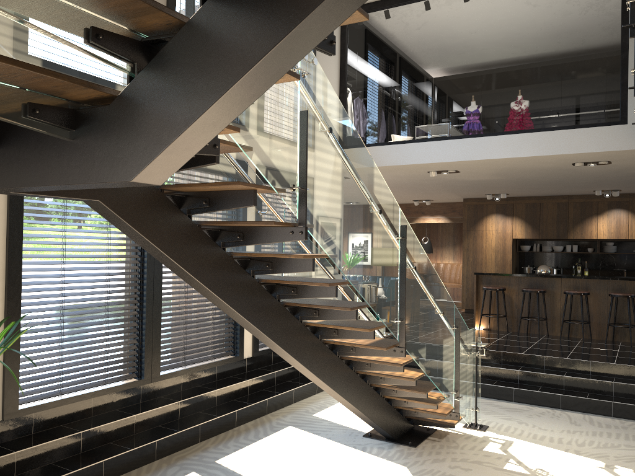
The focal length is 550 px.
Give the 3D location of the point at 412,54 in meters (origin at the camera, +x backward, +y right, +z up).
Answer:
(-32.02, 5.51, 11.14)

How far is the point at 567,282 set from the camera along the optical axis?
9331mm

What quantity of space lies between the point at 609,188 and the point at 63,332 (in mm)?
9944

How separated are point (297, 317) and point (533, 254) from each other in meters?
10.5

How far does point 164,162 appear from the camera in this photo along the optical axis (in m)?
1.62

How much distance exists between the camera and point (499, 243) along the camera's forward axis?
12713mm

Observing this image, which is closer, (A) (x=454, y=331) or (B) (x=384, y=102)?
(A) (x=454, y=331)

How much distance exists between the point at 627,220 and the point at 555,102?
1980cm

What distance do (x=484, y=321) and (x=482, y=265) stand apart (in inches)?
124

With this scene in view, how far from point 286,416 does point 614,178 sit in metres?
6.89

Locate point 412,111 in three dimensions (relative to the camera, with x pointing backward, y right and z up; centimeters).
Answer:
(-3231, 559, 786)

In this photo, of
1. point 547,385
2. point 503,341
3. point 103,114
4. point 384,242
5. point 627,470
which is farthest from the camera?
point 503,341

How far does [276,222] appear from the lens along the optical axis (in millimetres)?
2871

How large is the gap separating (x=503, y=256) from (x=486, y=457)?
8.14 meters

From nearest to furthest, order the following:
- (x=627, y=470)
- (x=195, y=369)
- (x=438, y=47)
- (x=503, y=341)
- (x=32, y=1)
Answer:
(x=32, y=1) < (x=627, y=470) < (x=195, y=369) < (x=503, y=341) < (x=438, y=47)

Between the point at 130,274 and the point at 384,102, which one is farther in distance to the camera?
the point at 384,102

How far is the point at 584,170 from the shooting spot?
844cm

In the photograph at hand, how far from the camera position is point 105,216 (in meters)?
2.66

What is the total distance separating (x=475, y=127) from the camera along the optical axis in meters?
27.4

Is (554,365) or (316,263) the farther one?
(554,365)

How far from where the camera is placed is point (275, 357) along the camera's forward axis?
24.5 feet

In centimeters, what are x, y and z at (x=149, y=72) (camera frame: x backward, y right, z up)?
(-160, -49, 50)

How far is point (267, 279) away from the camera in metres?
3.58
